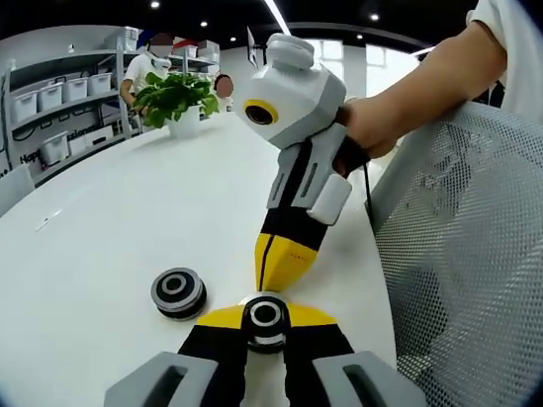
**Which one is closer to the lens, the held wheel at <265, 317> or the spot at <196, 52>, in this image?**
Closer: the held wheel at <265, 317>

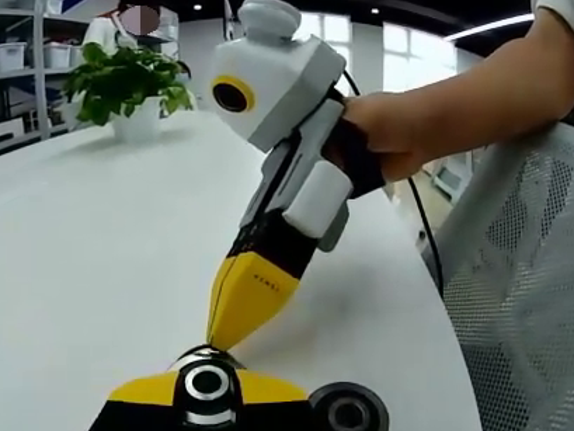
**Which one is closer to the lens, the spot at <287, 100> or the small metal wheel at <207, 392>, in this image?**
Closer: the small metal wheel at <207, 392>

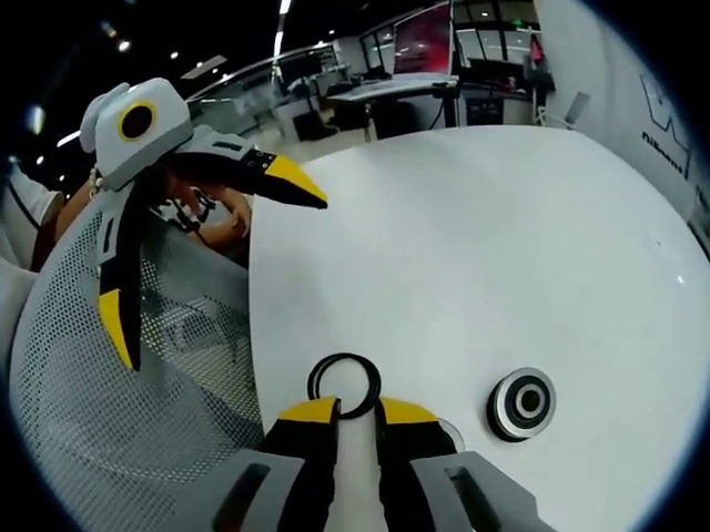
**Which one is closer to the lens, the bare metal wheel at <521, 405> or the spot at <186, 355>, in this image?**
Closer: the bare metal wheel at <521, 405>

